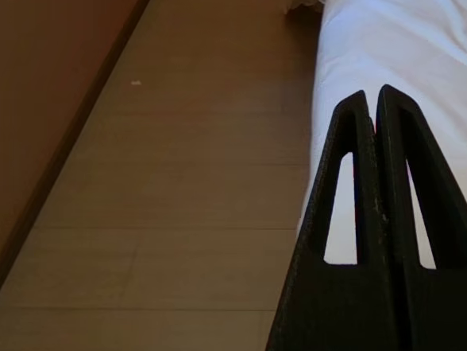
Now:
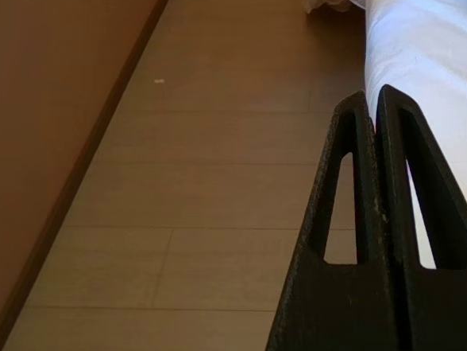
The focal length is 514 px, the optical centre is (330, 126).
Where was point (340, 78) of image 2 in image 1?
hidden
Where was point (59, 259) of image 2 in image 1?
[28, 260]
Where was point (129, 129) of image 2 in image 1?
[104, 130]
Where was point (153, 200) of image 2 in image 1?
[124, 201]
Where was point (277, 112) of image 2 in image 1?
[251, 113]
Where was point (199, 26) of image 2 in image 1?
[178, 28]
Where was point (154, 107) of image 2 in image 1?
[129, 109]
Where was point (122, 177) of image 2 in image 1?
[95, 179]
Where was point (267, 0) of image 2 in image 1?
[246, 1]
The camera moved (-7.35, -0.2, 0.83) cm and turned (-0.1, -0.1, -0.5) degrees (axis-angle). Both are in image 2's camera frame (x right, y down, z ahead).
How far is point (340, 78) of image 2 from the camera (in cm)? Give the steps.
Match in image 1: hidden, so can't triangulate
Depth ≈ 162.5 cm
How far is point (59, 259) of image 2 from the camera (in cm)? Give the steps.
Match in image 1: (28, 260)
Lens distortion: too large to triangulate
Depth ≈ 115.6 cm
